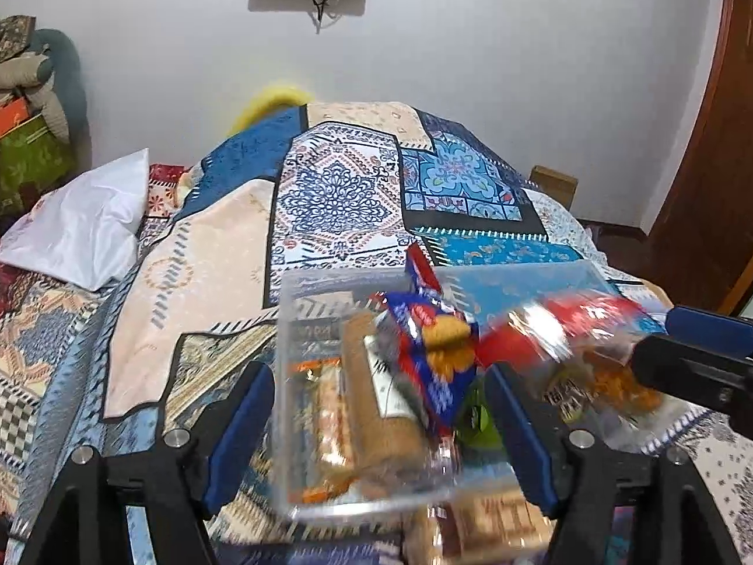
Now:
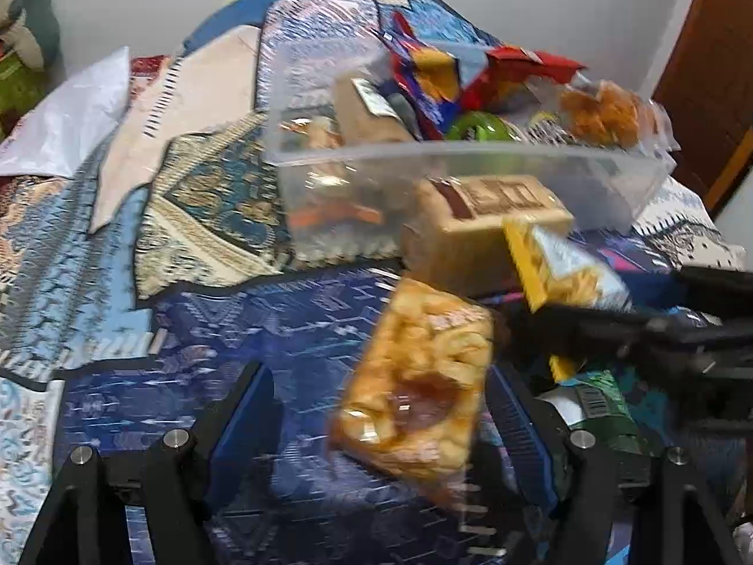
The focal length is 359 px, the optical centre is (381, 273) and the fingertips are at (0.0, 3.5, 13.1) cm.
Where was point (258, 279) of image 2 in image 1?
[272, 546]
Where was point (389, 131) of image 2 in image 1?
[398, 439]
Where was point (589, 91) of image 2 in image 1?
[614, 355]
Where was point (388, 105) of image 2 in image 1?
[398, 394]
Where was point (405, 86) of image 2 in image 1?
[415, 370]
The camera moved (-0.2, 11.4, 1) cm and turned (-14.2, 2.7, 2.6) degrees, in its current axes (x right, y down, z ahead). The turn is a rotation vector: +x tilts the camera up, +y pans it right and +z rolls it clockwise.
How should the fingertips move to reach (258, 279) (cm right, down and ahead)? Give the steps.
Same point in image 1: (272, 546)
Lens distortion: too large to triangulate
Depth ≈ 18.0 cm
Right of the camera ≈ -6.4 cm
Down from the camera ≈ 0.3 cm
From the fingertips = (right, down, depth) - fingertips = (-6.4, 0.3, 18.0) - (0.0, 3.5, 13.1) = (-6.4, -3.2, 4.9) cm
If I closed now, would that point be between the fingertips? no
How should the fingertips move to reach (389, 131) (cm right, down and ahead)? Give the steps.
Same point in image 1: (398, 439)
Lens distortion: too large to triangulate
Depth ≈ 17.4 cm
Right of the camera ≈ 0.4 cm
Down from the camera ≈ -7.3 cm
From the fingertips = (right, down, depth) - fingertips = (0.4, -7.3, 17.4) - (0.0, 3.5, 13.1) = (0.4, -10.8, 4.3) cm
If I closed now, would that point be between the fingertips? no
